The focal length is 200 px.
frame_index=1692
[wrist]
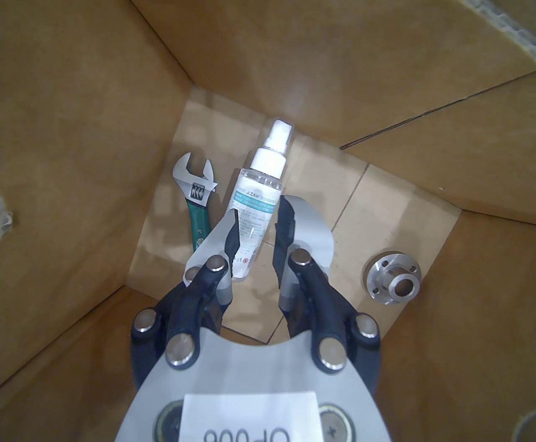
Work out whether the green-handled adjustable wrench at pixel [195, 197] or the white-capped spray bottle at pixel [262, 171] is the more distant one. The green-handled adjustable wrench.
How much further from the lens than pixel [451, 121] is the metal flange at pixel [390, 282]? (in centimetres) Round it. 10 cm.
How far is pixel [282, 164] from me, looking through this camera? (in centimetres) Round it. 16 cm.
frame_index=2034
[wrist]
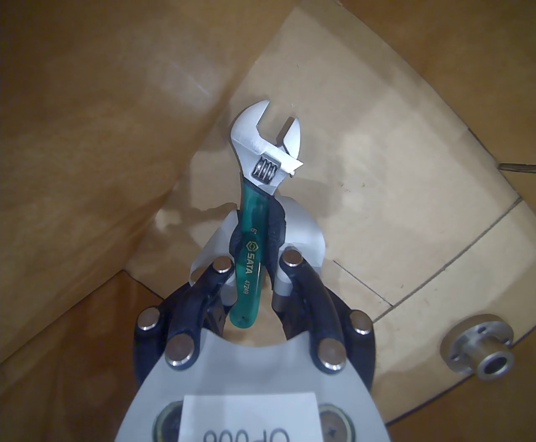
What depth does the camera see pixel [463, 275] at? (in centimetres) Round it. 12 cm.
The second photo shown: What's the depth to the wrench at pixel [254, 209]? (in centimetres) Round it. 11 cm.
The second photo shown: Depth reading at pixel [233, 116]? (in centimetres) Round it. 11 cm.
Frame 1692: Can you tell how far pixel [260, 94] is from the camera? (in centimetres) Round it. 14 cm.
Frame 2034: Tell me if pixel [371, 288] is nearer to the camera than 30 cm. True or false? True.
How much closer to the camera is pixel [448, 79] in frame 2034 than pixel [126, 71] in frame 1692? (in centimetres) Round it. 2 cm.
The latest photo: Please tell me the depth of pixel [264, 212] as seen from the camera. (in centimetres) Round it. 11 cm.
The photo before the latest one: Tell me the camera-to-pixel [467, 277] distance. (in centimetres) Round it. 16 cm.
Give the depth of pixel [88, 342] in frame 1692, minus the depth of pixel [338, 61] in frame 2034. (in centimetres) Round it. 5 cm.
